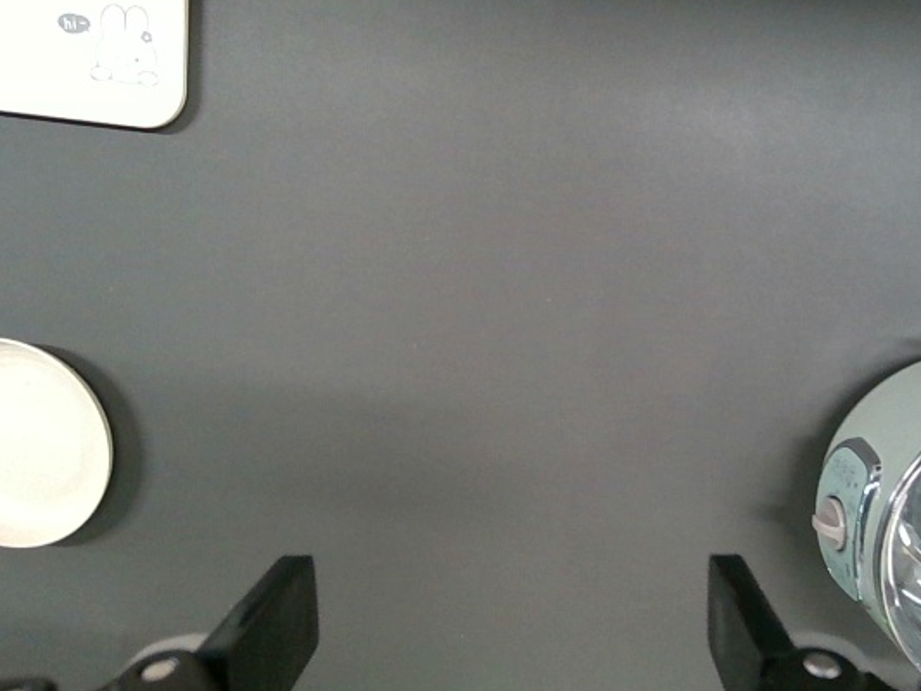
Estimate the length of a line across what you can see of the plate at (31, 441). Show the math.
Real span ~ 18.1 cm
Edge pixels: (50, 353), (50, 543)
Span in pixels = 543 - 353 = 190 px
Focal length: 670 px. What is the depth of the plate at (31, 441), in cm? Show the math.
Depth = focal length * real span / span in pixels = 670 * 18.1 / 190 = 63.8 cm
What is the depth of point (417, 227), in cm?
57.1
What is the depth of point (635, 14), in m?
0.53
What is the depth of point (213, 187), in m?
0.58
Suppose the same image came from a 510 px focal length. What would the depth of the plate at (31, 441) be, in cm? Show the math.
Depth = focal length * real span / span in pixels = 510 * 18.1 / 190 = 48.6 cm
